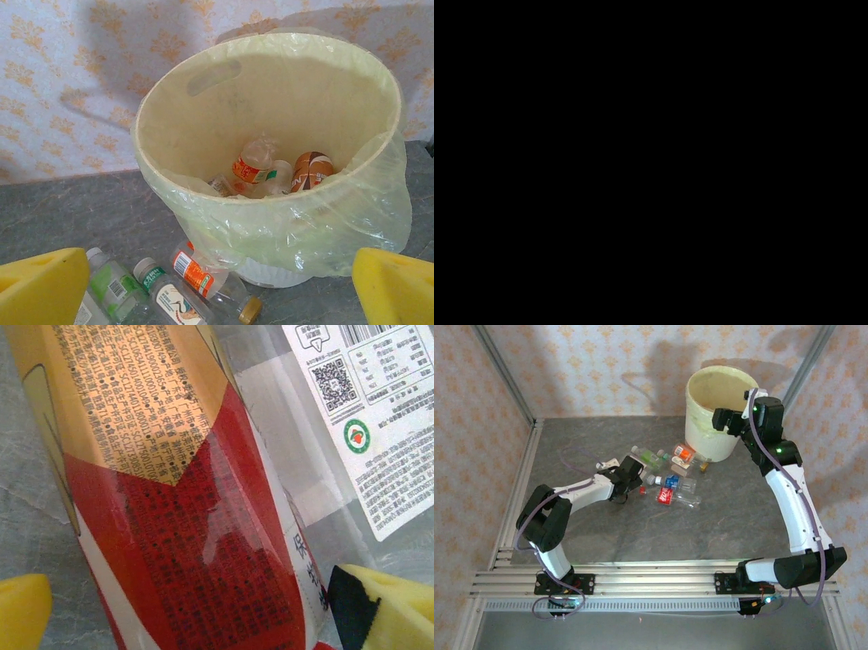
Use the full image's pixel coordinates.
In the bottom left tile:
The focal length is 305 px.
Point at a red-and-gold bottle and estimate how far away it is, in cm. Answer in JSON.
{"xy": [164, 476], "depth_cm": 7.8}
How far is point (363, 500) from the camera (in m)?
0.105
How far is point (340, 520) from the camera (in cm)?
16.2
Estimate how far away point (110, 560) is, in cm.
8.1
